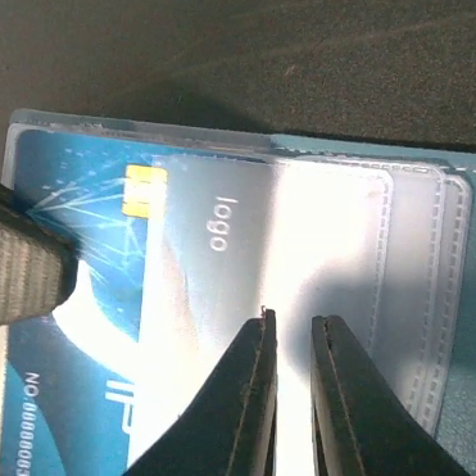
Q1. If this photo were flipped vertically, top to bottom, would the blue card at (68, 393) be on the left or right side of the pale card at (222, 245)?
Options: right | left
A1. left

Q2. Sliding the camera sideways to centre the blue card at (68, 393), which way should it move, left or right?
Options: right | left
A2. left

